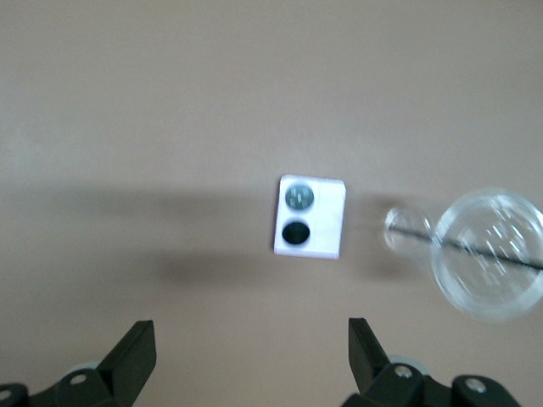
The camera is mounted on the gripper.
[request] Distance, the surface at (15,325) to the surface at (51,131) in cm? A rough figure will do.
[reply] 22 cm
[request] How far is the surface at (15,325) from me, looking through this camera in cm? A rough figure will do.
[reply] 36 cm
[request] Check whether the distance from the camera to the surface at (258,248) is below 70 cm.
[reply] yes
